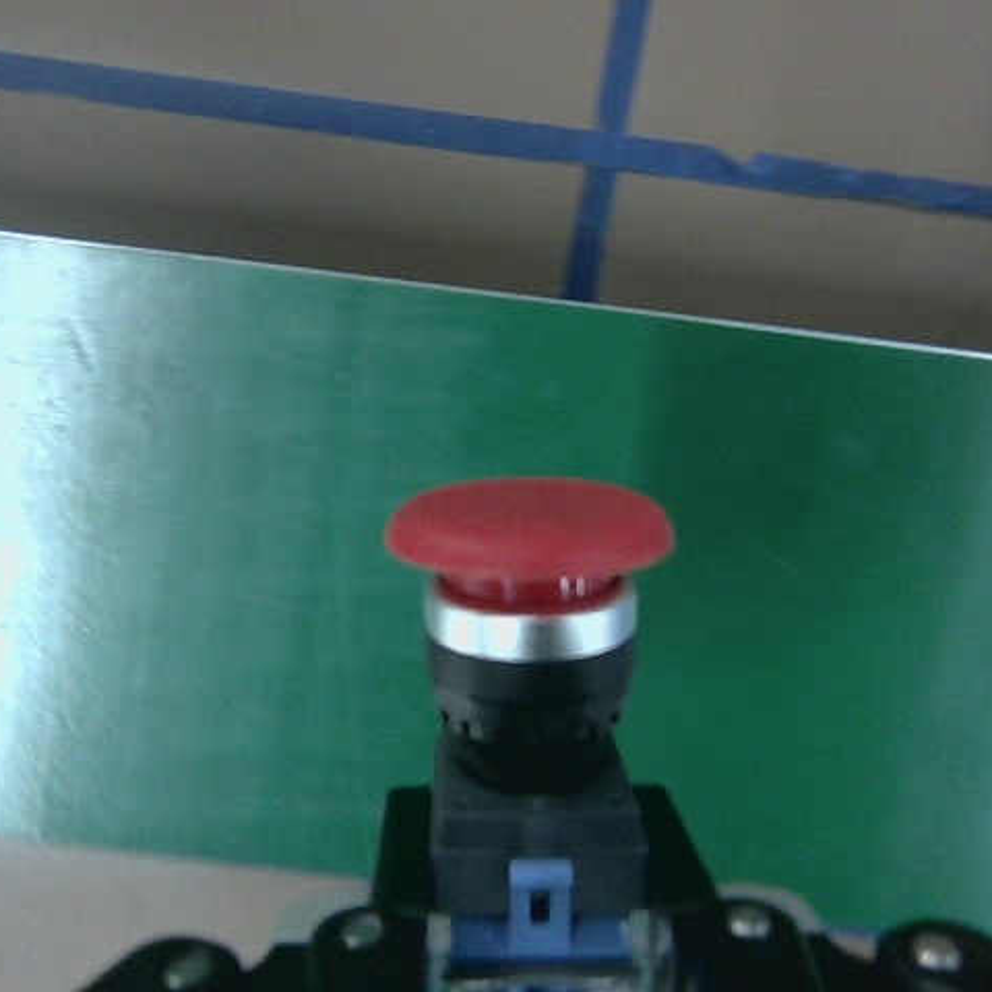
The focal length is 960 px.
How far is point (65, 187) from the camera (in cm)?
27.4
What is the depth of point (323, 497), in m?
0.223
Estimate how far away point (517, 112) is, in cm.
26.8
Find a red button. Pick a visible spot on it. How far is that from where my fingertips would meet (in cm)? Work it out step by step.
Where the fingertips would meet: at (527, 849), depth: about 16.0 cm
Red button: at (548, 546), depth: about 13.4 cm
Ahead = object depth - fingertip depth = 13.4 - 16.0 = -2.6 cm
Right of the fingertips: about 0.1 cm
Down from the fingertips: about -5.2 cm
Total distance = sqrt(ahead^2 + right^2 + down^2) = sqrt((-2.6)^2 + 0.1^2 + (-5.2)^2) = 5.8 cm
